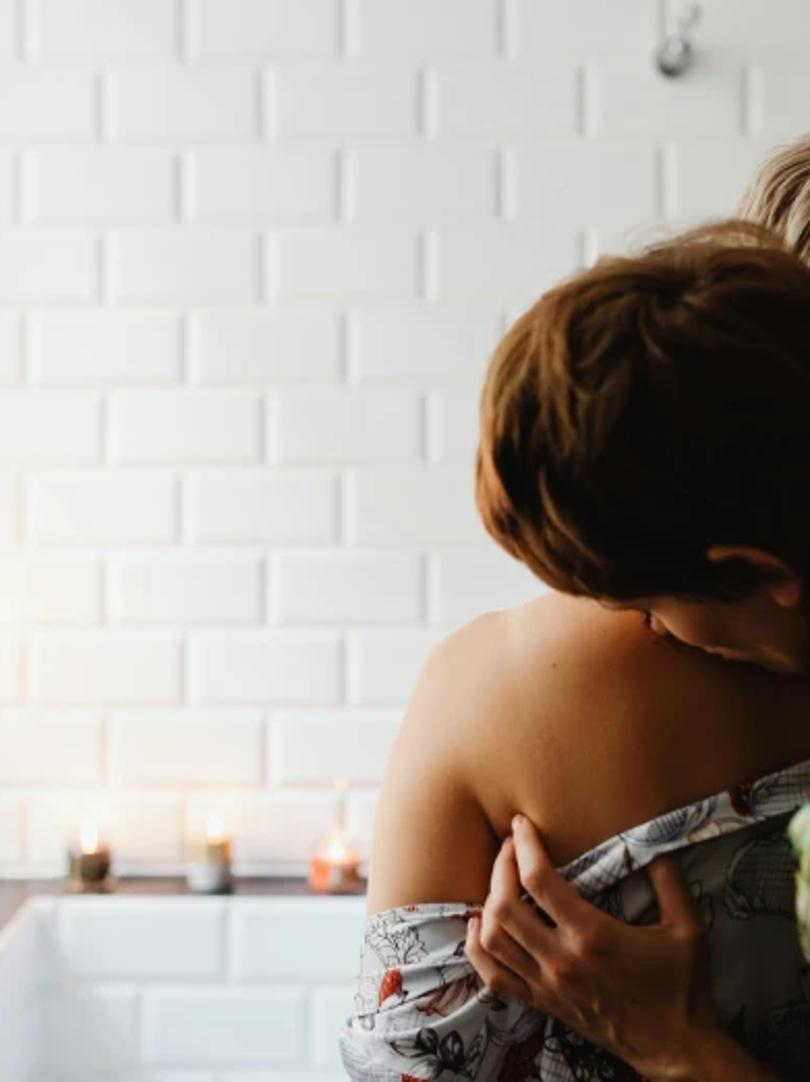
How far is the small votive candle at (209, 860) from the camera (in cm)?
162.6
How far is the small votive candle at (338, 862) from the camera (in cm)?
164.7
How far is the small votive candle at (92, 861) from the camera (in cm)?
163.4
